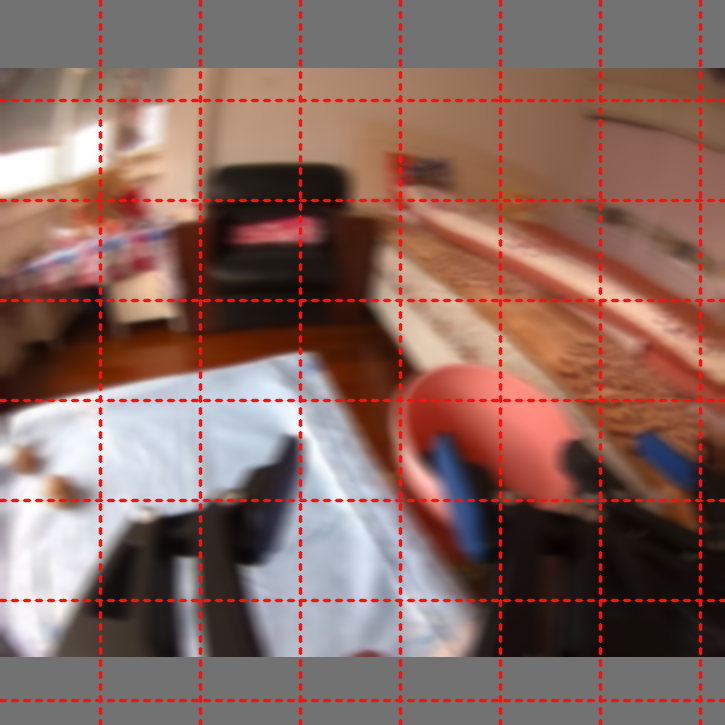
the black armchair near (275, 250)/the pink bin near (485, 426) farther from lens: the black armchair
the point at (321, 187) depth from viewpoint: 151.8 centimetres
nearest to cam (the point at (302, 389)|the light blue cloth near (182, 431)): the light blue cloth near (182, 431)
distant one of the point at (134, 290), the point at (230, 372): the point at (134, 290)
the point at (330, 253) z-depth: 131.7 centimetres
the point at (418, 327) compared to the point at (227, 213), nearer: the point at (418, 327)
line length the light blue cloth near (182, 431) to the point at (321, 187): 164.5 centimetres
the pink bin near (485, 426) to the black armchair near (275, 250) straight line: 118.1 centimetres
